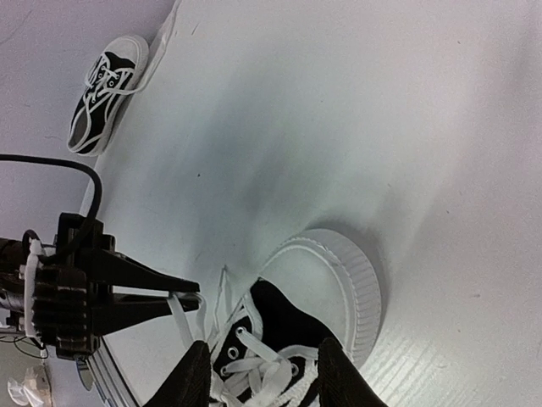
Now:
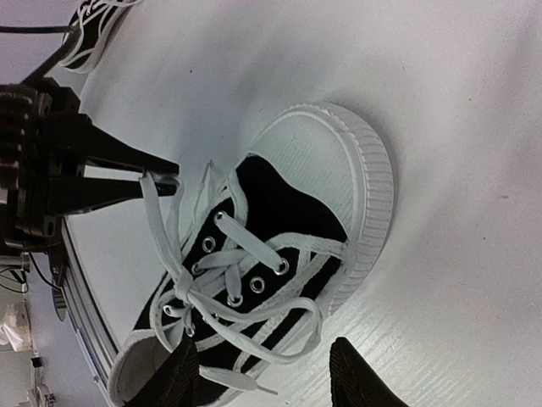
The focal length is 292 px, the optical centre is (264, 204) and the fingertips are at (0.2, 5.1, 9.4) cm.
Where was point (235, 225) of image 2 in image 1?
[253, 339]
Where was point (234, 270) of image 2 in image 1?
[255, 372]
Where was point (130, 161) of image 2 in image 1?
[158, 286]
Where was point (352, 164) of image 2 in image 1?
[344, 293]
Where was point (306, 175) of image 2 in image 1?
[308, 300]
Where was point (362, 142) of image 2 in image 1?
[352, 271]
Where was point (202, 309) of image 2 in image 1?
[232, 405]
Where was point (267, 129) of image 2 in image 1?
[273, 257]
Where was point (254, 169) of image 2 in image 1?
[265, 292]
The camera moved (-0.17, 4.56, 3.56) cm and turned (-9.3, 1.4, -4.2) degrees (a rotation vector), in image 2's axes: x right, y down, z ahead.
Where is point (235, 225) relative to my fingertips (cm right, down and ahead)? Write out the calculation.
In image 1: (253, 339)
Lens distortion: too large to triangulate
Depth ≈ 14.8 cm
Right of the camera = (x − centre x) × depth ÷ focal length = (235 − 264) × 14.8 ÷ 292 = -1.5 cm
Down from the camera = (y − centre y) × depth ÷ focal length = (225 − 204) × 14.8 ÷ 292 = 1.1 cm
From the fingertips = (right, down, depth) − fingertips = (-1.5, 1.1, 14.8) − (0.2, 5.1, 9.4) = (-1.7, -4.0, 5.4) cm
Is that point where the fingertips would close? no
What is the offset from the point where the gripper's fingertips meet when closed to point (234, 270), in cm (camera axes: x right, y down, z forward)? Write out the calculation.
In image 1: (255, 372)
Lens distortion: too large to triangulate
Depth ≈ 14.6 cm
Right of the camera = (x − centre x) × depth ÷ focal length = (234 − 264) × 14.6 ÷ 292 = -1.5 cm
Down from the camera = (y − centre y) × depth ÷ focal length = (270 − 204) × 14.6 ÷ 292 = 3.3 cm
From the fingertips = (right, down, depth) − fingertips = (-1.5, 3.3, 14.6) − (0.2, 5.1, 9.4) = (-1.7, -1.8, 5.2) cm
Is that point where the fingertips would close? no
